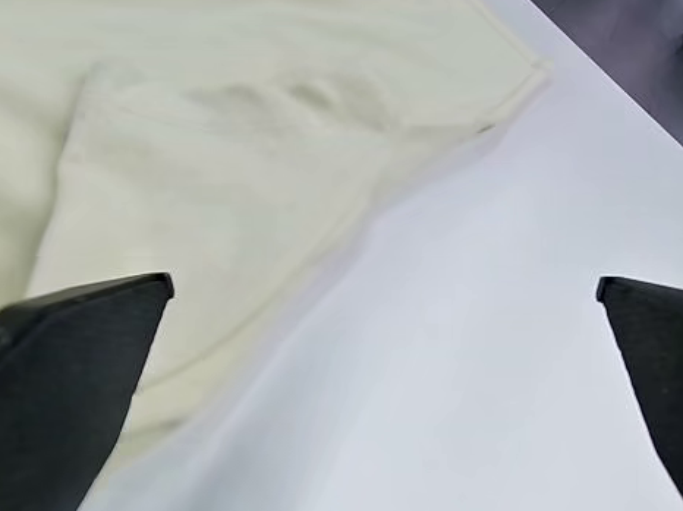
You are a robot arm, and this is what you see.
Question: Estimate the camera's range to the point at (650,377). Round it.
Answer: 8cm.

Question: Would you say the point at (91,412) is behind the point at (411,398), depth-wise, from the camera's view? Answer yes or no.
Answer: No.

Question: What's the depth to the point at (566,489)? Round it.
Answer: 20cm.

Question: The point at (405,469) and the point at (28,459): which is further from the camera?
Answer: The point at (405,469).

